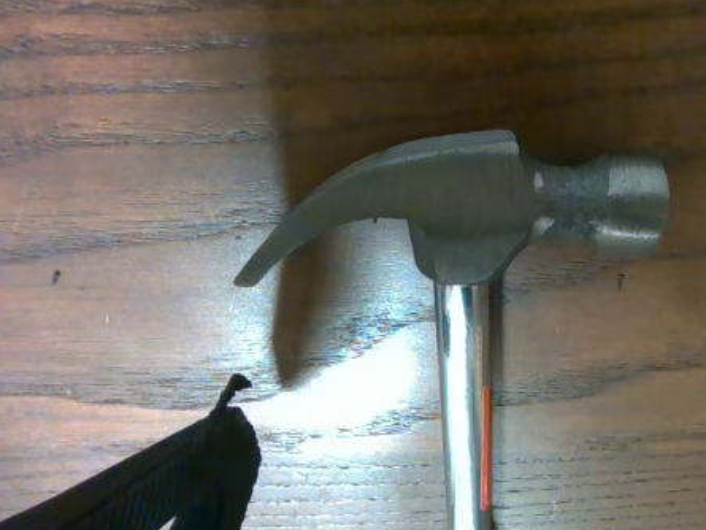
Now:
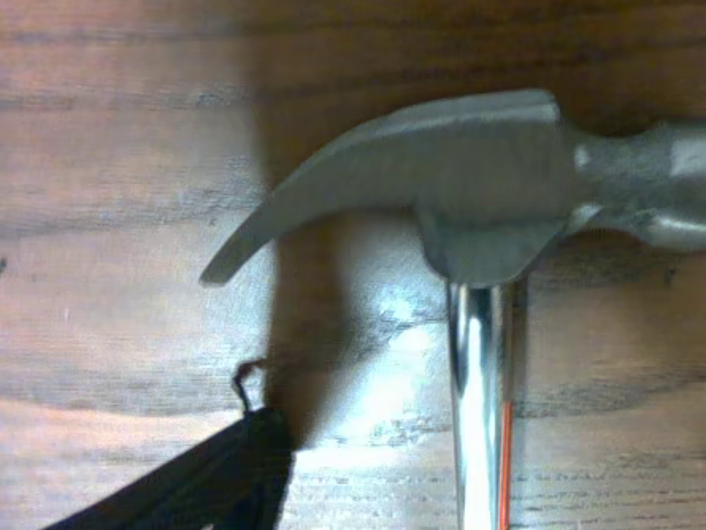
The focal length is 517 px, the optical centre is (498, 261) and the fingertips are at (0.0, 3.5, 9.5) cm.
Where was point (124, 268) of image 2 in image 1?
[161, 278]
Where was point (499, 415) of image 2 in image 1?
[480, 401]
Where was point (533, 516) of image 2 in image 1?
[513, 498]
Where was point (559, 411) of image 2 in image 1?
[533, 399]
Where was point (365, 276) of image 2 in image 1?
[366, 282]
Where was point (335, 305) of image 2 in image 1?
[340, 308]
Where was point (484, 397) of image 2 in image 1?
[467, 382]
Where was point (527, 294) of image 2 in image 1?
[502, 295]
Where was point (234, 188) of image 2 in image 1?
[258, 207]
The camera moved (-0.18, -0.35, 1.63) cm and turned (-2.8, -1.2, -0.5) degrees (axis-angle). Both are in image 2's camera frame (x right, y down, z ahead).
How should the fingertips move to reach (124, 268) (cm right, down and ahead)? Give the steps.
In image 1: (161, 278)
Lens distortion: small
Without the rotation = (161, 278) rotated by (2.8, 1.2, 0.5) degrees = (176, 250)
Shift in x = 176 - 124 = 52 px
Pixels from centre = 176 - 498 = -322 px
Depth = (focal length * move right - pixels from centre * move ahead) / shift = (517 * (-0.18) - (-322) * 1.63) / 52 = (-93.06 - (-524.86)) / 52 = 431.8 / 52 = 8.3 cm
Right of the camera = (x - centre x) * depth / focal length = (124 - 498) * 8.3 / 517 = -6.0 cm
Down from the camera = (y - centre y) * depth / focal length = (268 - 261) * 8.3 / 517 = 0.1 cm
Offset = (right, down, depth) - fingertips = (-6.0, 0.1, 8.3) - (0.0, 3.5, 9.5) = (-6.0, -3.4, -1.2) cm
If I closed now, would that point be between the fingertips? no
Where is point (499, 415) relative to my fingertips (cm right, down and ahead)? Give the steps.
In image 1: (480, 401)
Lens distortion: small
Without the rotation = (480, 401) rotated by (2.8, 1.2, 0.5) degrees = (490, 374)
Shift in y = 374 - 415 = -41 px
Pixels from centre = 374 - 261 = 113 px
Depth = (focal length * move down - pixels from centre * move ahead) / shift = (517 * (-0.35) - 113 * 1.63) / (-41) = (-180.95 - 184.19) / (-41) = -365.14 / (-41) = 8.9 cm
Right of the camera = (x - centre x) * depth / focal length = (499 - 498) * 8.9 / 517 = 0.0 cm
Down from the camera = (y - centre y) * depth / focal length = (415 - 261) * 8.9 / 517 = 2.7 cm
Offset = (right, down, depth) - fingertips = (0.0, 2.7, 8.9) - (0.0, 3.5, 9.5) = (0.0, -0.8, -0.6) cm
If I closed now, would that point be between the fingertips? yes
